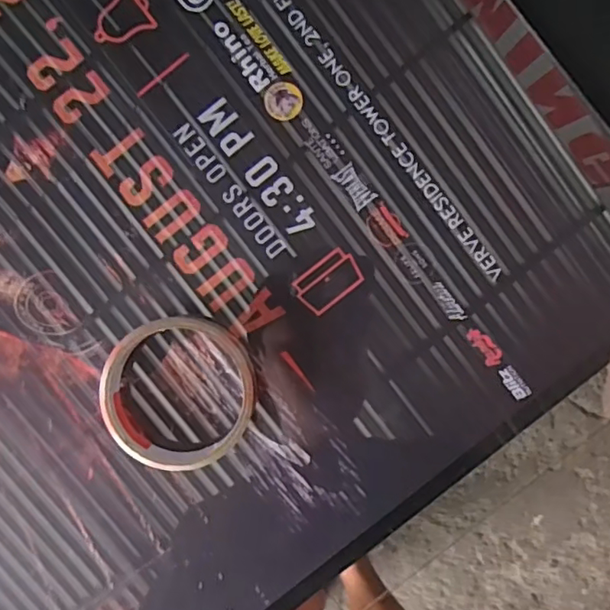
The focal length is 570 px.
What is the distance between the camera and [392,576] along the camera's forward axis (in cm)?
108.5

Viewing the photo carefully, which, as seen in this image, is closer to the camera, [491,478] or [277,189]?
[277,189]

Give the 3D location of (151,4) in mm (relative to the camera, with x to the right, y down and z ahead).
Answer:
(-90, -177, 339)

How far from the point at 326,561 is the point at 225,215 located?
21.7 cm

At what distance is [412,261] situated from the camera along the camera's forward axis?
34.2 cm

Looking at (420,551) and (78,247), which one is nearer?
(78,247)

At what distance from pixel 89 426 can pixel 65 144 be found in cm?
17.1

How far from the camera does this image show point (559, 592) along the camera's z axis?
1.099m

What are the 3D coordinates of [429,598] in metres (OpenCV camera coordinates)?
(0.239, 0.560, 1.098)

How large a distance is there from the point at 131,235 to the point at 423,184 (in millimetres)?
183

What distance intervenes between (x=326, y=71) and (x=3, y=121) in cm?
19.5

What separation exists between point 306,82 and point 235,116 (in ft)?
0.154

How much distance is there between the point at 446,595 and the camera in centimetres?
109.3

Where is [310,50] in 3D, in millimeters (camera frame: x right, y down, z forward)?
(3, -149, 336)

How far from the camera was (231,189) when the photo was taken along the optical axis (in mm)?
342

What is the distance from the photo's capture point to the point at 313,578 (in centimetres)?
34.9

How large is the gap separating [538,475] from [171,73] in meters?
1.002

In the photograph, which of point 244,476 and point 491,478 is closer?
point 244,476

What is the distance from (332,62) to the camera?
13.31 inches

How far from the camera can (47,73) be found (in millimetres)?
349

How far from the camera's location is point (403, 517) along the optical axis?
13.71 inches
